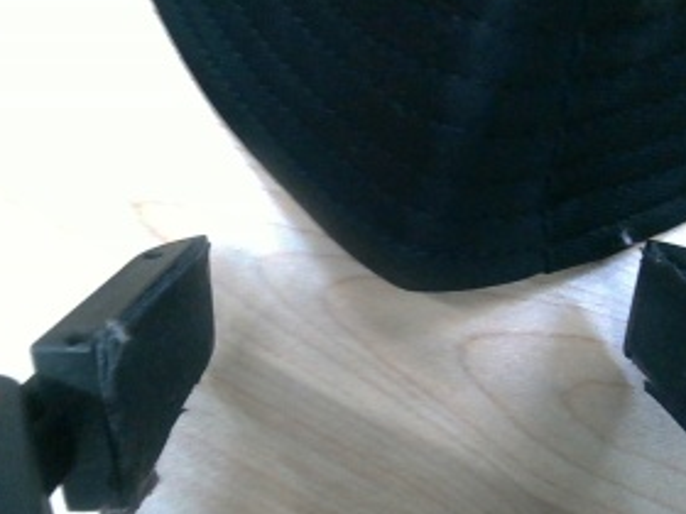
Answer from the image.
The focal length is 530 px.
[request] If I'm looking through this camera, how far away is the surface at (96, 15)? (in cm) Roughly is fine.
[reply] I'd say 15 centimetres.
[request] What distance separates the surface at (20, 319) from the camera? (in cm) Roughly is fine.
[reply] The surface at (20, 319) sits about 13 centimetres away.
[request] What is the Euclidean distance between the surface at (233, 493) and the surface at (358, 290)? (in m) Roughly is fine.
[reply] I'd say 0.05 metres.
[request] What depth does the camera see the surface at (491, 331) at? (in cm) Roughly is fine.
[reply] I'd say 12 centimetres.
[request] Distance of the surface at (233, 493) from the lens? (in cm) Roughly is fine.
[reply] Estimated at 11 centimetres.
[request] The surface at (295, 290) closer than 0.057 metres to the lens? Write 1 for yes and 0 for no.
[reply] 0
